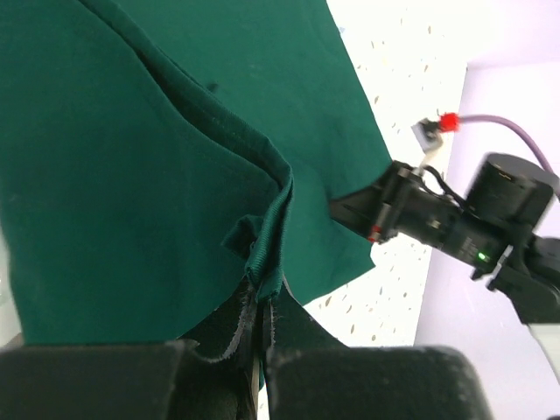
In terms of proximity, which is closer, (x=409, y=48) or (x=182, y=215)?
(x=182, y=215)

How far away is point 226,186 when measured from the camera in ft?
0.767

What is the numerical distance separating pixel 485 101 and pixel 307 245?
25.25 inches

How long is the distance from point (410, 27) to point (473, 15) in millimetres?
112

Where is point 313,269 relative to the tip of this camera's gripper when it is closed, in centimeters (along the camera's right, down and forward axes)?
(4.4, 4.8, 29.4)

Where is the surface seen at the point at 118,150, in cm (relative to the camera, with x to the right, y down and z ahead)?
(-12.2, -4.6, 24.8)

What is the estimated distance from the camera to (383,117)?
0.559m

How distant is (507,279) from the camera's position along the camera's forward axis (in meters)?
0.326

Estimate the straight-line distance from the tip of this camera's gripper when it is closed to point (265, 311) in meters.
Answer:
0.055

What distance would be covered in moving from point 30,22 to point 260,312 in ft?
0.791

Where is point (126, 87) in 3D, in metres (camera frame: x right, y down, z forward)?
(-0.113, -0.089, 0.240)

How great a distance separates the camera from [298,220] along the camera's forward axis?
413 mm

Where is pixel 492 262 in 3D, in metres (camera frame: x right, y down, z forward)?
(0.213, 0.052, 0.348)

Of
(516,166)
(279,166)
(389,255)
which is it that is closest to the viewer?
(279,166)

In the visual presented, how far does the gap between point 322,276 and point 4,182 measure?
0.350 m

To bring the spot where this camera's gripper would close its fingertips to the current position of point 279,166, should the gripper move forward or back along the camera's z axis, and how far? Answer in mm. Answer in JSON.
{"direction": "forward", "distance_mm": 62}

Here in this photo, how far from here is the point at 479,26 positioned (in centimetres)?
60.5

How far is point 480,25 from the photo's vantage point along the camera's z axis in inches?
23.68

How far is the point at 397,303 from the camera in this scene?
0.736 m

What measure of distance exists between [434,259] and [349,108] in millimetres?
527

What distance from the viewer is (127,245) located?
260 millimetres

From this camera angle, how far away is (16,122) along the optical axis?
0.703 ft

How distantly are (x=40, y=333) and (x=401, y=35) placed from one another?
24.11 inches

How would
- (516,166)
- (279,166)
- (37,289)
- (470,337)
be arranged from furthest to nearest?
(470,337), (516,166), (37,289), (279,166)

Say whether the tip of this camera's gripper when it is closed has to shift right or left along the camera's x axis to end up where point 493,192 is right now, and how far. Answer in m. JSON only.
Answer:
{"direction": "right", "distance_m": 0.206}

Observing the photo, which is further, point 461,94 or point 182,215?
point 461,94

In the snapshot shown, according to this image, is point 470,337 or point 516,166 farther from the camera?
point 470,337
